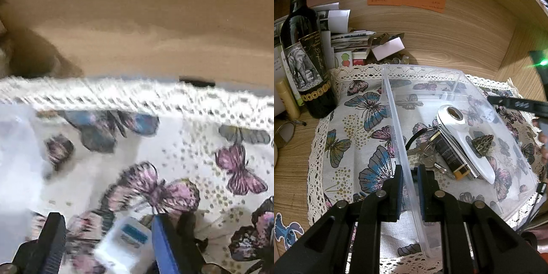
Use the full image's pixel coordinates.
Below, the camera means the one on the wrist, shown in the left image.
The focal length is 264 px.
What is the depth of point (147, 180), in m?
0.211
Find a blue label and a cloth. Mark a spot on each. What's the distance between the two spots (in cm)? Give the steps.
Blue label: at (137, 232), depth ~ 15.0 cm
Cloth: at (262, 173), depth ~ 20.4 cm
Offset in the image plane ~ 12.4 cm
Depth offset = 20.4 - 15.0 = 5.4 cm
Distance = sqrt(offset in the image plane**2 + depth offset**2) = sqrt(12.4**2 + 5.4**2) = 13.5 cm
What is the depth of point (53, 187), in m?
0.211
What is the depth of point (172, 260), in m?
0.085
